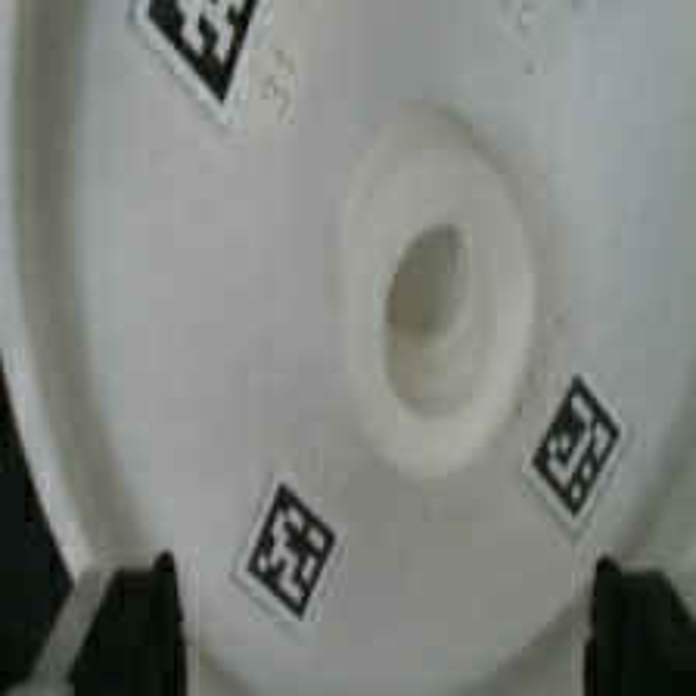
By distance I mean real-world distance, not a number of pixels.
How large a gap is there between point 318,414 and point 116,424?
5.4 cm

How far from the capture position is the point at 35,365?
119mm

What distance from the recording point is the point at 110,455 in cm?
13.2

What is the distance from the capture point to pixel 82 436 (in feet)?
0.42

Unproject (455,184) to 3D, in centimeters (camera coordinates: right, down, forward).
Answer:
(2.1, -1.8, 10.0)

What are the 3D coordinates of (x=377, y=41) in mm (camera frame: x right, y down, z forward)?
(6, -40, 118)

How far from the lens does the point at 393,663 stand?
0.16 meters

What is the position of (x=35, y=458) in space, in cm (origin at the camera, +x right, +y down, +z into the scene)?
(-7.8, 1.6, 12.1)

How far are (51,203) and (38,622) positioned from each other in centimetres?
7.8

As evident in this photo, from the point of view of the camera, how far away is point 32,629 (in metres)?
0.15

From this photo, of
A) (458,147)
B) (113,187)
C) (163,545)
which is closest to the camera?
(458,147)

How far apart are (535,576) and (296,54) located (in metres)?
0.12

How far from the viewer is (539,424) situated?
14.6 centimetres

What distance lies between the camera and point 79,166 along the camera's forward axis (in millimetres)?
117

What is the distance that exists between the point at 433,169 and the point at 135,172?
72mm

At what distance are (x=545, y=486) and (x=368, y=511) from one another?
5.4 centimetres

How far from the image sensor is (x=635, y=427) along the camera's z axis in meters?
0.15

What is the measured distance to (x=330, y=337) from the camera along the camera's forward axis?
5.26 inches

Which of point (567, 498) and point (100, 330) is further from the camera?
point (567, 498)

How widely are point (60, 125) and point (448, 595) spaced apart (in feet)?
0.43

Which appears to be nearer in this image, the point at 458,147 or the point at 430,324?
the point at 458,147

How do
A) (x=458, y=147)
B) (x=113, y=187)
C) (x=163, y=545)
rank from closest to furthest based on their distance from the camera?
(x=458, y=147) → (x=113, y=187) → (x=163, y=545)
